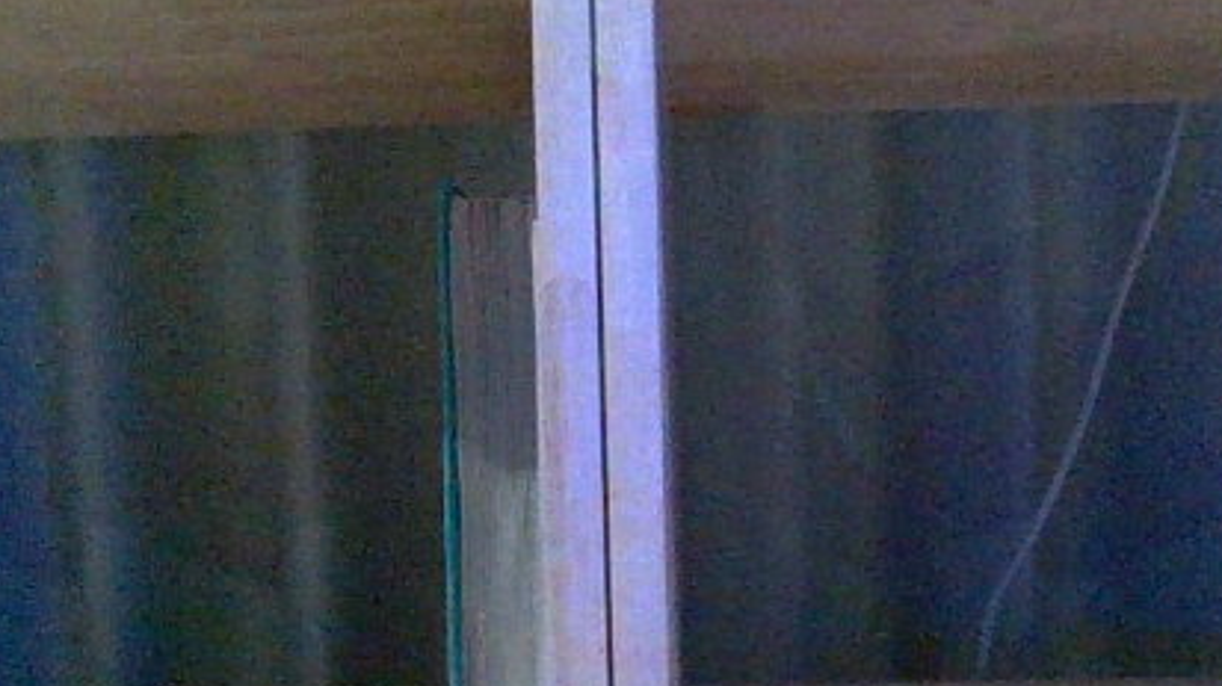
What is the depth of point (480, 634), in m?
0.473
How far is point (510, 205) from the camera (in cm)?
44.9
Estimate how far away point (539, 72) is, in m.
0.356
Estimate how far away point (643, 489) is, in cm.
37.2
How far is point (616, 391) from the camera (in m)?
0.364
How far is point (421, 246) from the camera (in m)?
0.457
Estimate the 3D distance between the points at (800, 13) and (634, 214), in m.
0.083
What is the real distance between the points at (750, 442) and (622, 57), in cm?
40.3
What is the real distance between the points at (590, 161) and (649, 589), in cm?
13.7
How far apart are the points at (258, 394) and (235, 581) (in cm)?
15.9
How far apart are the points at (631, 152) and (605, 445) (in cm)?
9.2
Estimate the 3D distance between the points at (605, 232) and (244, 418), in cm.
47.2
